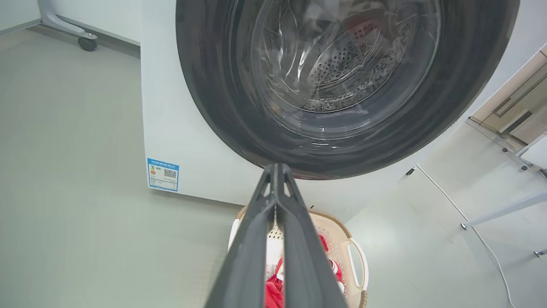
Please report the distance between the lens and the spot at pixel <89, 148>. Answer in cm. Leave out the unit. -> 53.8
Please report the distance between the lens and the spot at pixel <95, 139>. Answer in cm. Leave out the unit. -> 56.3
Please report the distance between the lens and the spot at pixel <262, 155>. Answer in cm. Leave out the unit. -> 42.3
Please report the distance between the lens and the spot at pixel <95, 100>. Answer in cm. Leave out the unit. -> 65.9
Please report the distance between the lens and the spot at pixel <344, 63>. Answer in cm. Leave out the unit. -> 38.1
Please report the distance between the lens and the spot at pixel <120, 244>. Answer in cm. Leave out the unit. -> 42.3
